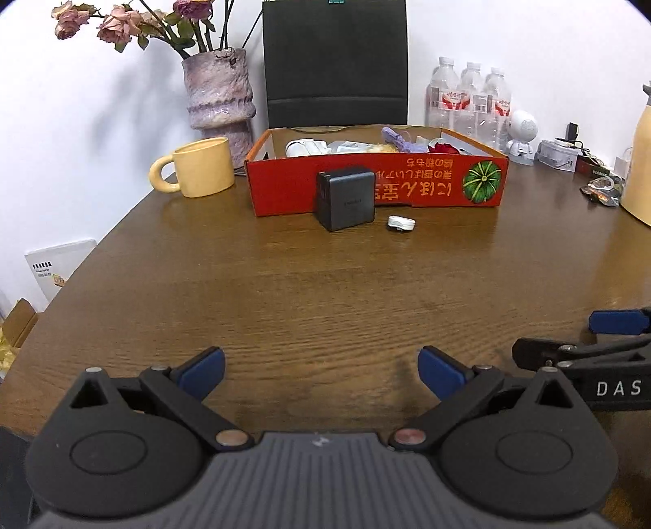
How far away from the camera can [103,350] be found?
18.6 cm

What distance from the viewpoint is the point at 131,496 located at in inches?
1.37

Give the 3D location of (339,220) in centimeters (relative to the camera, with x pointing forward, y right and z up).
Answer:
(30.4, 1.7, 5.5)

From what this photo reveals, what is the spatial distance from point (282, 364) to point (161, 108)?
0.653m

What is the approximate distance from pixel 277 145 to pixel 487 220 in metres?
0.366

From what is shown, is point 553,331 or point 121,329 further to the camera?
point 121,329

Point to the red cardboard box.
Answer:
(381, 185)

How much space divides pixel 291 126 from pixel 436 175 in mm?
290

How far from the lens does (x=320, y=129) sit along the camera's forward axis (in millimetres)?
489

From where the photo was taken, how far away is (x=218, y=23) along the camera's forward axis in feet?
1.435

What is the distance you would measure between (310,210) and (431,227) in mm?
138

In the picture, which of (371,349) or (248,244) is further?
(248,244)

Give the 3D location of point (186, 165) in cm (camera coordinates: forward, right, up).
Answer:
(39.6, -20.1, 16.2)

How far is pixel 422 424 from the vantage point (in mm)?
64

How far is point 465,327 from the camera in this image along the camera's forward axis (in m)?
0.193

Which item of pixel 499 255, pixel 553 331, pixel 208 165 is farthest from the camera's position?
pixel 208 165

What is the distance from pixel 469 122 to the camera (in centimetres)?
54.6

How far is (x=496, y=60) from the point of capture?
48.9 cm
